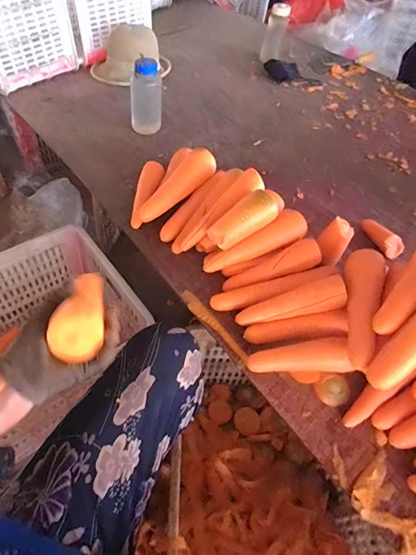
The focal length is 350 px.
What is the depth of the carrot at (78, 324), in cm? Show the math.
Edges: (80, 274), (80, 363)
Real size ≈ 11.6 cm
Apparent size = 363 − 274 = 89 px
Distance = focal length × real size ÷ apparent size = 350 × 11.6 ÷ 89 = 45.6 cm
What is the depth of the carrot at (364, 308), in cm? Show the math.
Edges: (372, 248), (353, 368)
Real size ≈ 19.0 cm
Apparent size = √((372 − 353)² + (368 − 248)²) = 121 px
Distance = focal length × real size ÷ apparent size = 350 × 19.0 ÷ 121 = 55.0 cm
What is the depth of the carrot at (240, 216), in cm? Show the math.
Edges: (211, 243), (279, 195)
Real size ≈ 15.2 cm
Apparent size = √((279 − 211)² + (243 − 195)²) = 83 px
Distance = focal length × real size ÷ apparent size = 350 × 15.2 ÷ 83 = 64.1 cm
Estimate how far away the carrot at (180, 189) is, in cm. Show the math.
Edges: (141, 222), (211, 152)
Real size ≈ 21.1 cm
Apparent size = √((211 − 141)² + (222 − 152)²) = 99 px
Distance = focal length × real size ÷ apparent size = 350 × 21.1 ÷ 99 = 74.6 cm
